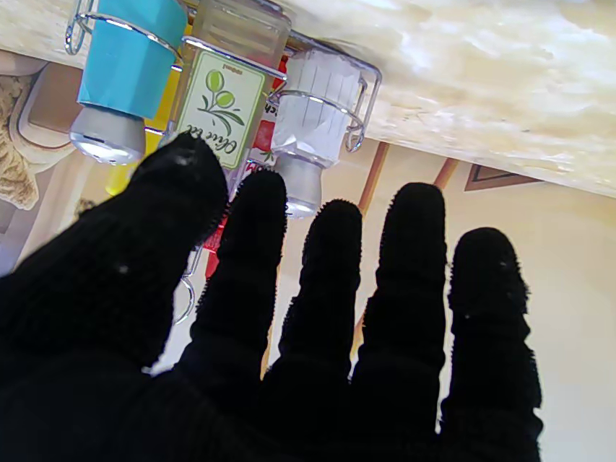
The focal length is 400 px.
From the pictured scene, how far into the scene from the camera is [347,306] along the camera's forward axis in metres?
0.125

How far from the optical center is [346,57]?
0.218 metres

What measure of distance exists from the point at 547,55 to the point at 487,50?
0.023 metres

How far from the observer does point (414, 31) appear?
18.0 cm

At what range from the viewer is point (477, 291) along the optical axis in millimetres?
118

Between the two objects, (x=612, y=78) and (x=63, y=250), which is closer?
(x=63, y=250)

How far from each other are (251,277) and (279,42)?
0.131 meters

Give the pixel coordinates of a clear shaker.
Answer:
(312, 116)

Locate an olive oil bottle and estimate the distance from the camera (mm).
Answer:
(227, 87), 189 mm

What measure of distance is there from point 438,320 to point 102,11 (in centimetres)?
20.1

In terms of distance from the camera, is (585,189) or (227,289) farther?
(585,189)

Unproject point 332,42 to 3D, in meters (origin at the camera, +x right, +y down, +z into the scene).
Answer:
(0.013, -0.101, 0.213)

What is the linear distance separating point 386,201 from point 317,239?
301 millimetres

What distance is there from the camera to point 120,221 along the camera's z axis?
64 mm

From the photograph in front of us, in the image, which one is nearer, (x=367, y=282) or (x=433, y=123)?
(x=433, y=123)

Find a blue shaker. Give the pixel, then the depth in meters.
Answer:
(128, 61), 0.185 meters

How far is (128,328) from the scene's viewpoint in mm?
61

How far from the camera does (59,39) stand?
364mm

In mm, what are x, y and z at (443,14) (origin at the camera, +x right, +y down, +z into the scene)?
(53, -86, 162)

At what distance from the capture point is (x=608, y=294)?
1.154 ft
